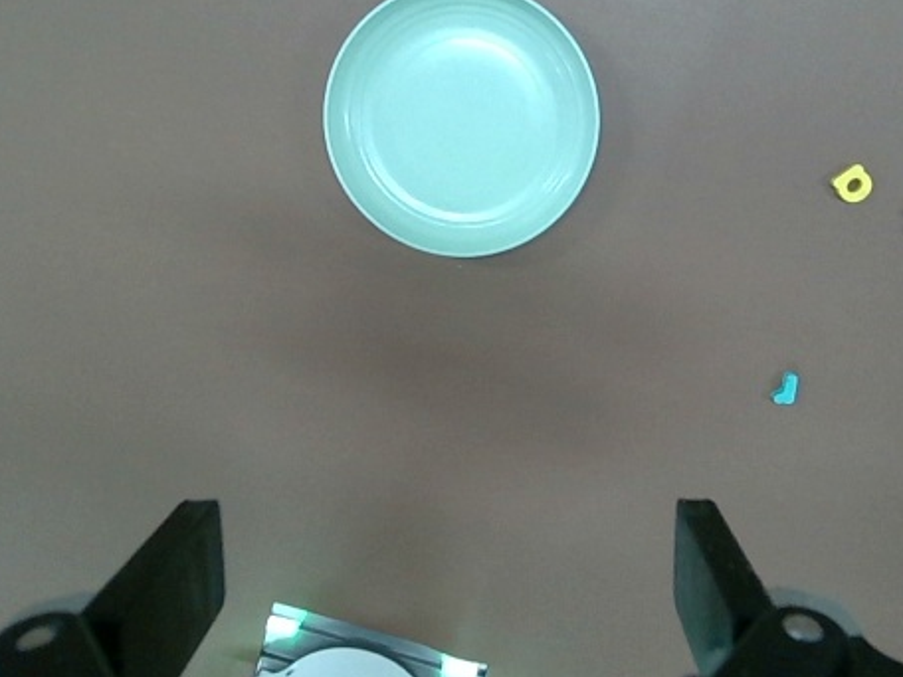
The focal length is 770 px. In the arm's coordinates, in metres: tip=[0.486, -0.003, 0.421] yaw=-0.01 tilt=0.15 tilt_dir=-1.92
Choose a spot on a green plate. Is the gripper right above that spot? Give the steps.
Green plate: pixel (460, 90)
Spot straight below the gripper: (513, 179)
Offset right in the image ≈ -0.038 m
Offset up in the image ≈ 0.067 m
Image right, in the arm's axes = (cos(yaw), sin(yaw)) = (cos(-0.01), sin(-0.01)) = (1.000, -0.010)
Image up, in the arm's axes = (-sin(yaw), cos(yaw)) = (0.010, 1.000)
Move = offset right × image right + offset up × image up = -0.038 × (1.000, -0.010) + 0.067 × (0.010, 1.000) = (-0.037, 0.067) m
Goal = tip + move = (0.486, -0.003) + (-0.037, 0.067) = (0.449, 0.064) m
Length of the move = √((-0.037)² + 0.067²) = 0.077 m
Lined up (within 0.02 m)? 0.077 ≥ 0.02, so no
